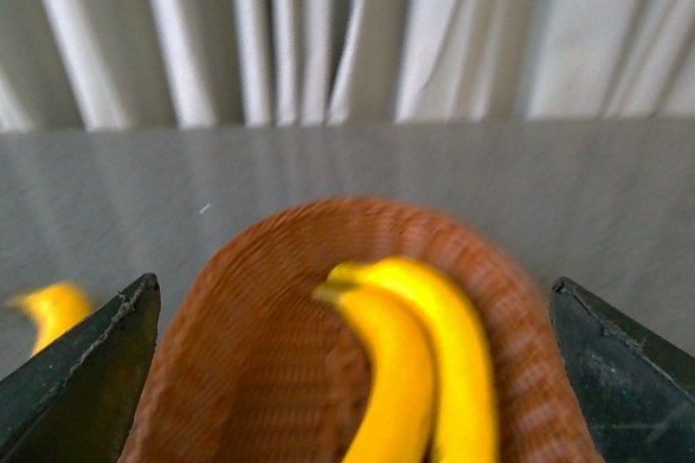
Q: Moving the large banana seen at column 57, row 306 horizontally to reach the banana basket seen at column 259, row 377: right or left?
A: Right
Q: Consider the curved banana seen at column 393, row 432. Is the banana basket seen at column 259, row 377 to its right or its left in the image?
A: Left
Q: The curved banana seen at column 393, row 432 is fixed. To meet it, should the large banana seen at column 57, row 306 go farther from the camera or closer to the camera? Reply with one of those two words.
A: Closer
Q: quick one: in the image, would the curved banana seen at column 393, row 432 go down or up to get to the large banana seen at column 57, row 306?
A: Up
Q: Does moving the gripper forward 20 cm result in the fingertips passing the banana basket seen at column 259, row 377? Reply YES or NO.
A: YES
